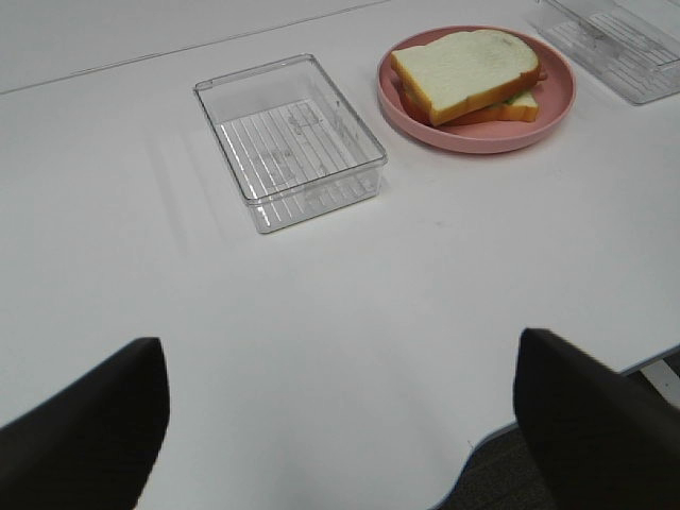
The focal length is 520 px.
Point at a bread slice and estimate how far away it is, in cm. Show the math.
Location: (465, 71)
Edges: (409, 90), (528, 45)
Size in the image = sqrt((528 - 409)^2 + (90 - 45)^2) = 127 px
Actual size: about 13.6 cm
Distance = focal length * actual size / size in the image = 520 * 13.6 / 127 = 55.7 cm
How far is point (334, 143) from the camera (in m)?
0.546
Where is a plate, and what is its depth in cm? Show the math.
Location: (492, 137)
Edges: (378, 89), (575, 89)
Size in the image = 575 - 378 = 197 px
Actual size: about 20.2 cm
Distance = focal length * actual size / size in the image = 520 * 20.2 / 197 = 53.3 cm
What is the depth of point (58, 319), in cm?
41.7
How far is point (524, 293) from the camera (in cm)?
41.9
